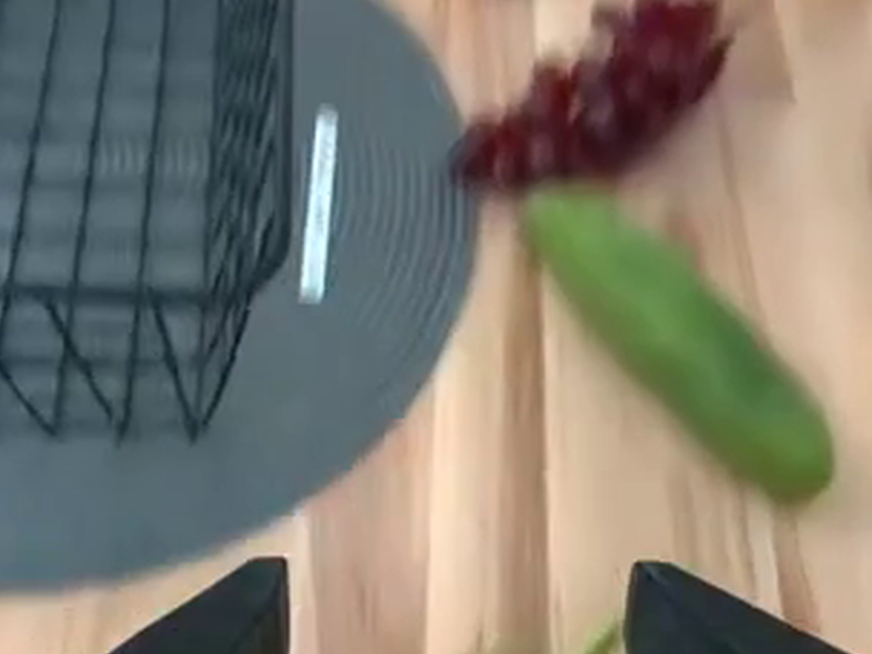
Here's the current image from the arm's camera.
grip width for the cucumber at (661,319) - 4.1 centimetres
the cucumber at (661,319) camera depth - 35.0 centimetres
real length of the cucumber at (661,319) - 16.0 centimetres
